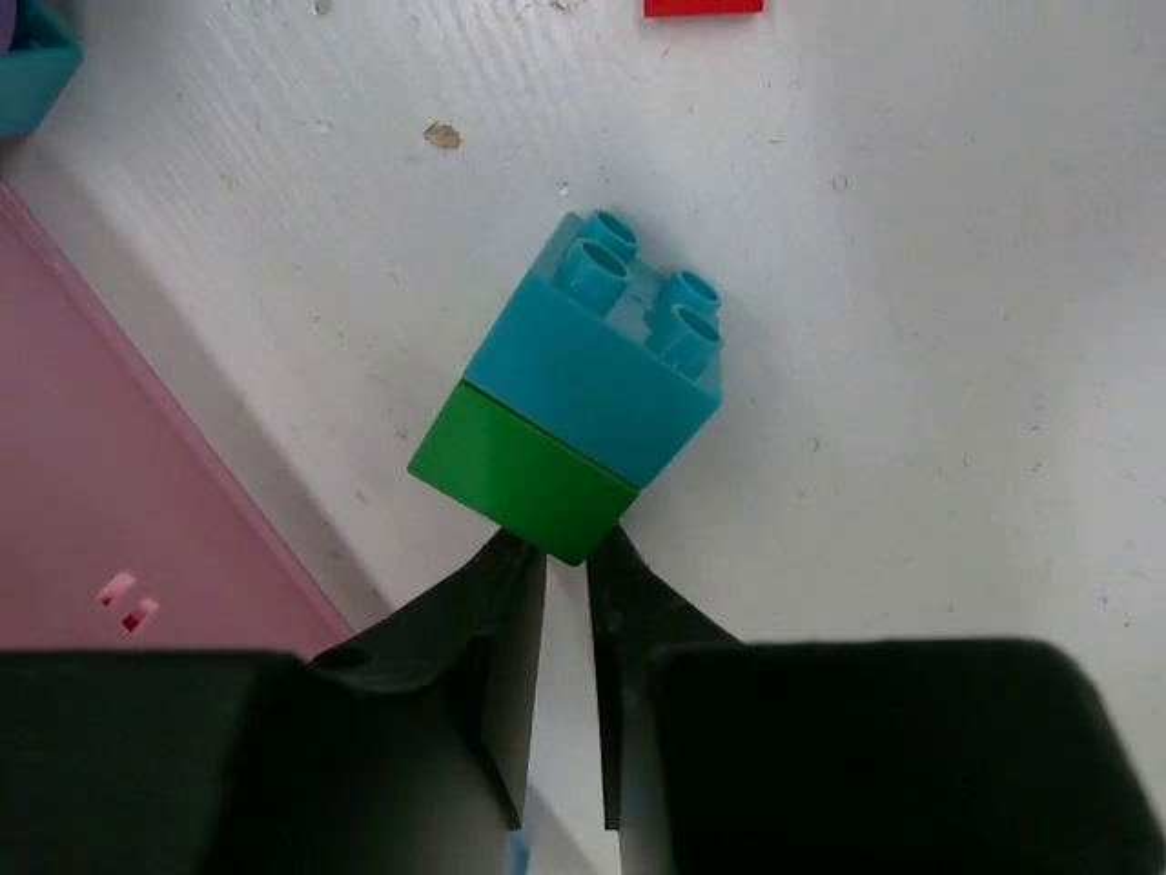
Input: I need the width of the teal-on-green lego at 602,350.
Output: Something like 31mm.
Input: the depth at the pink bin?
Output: Close to 134mm.
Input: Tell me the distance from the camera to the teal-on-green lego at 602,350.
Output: Around 96mm.
